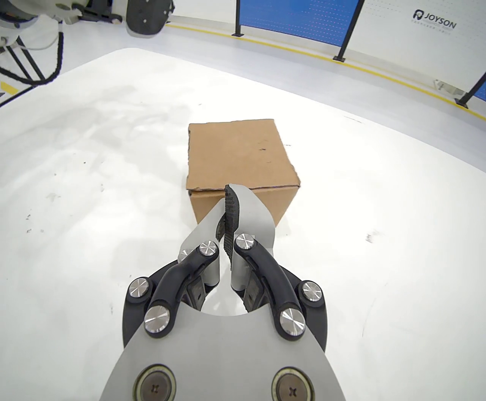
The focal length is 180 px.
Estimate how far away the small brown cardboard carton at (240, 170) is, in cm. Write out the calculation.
Real size: about 8.1 cm
Opposite edges: (188, 169), (297, 173)
Size in pixels = sqrt((297 - 188)^2 + (173 - 169)^2) = 109 px
Distance from the camera = focal length * real size / size in pixels = 180 * 8.1 / 109 = 13.4 cm
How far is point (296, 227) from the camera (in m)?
0.198
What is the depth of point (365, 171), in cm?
23.9
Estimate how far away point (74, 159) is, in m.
0.261
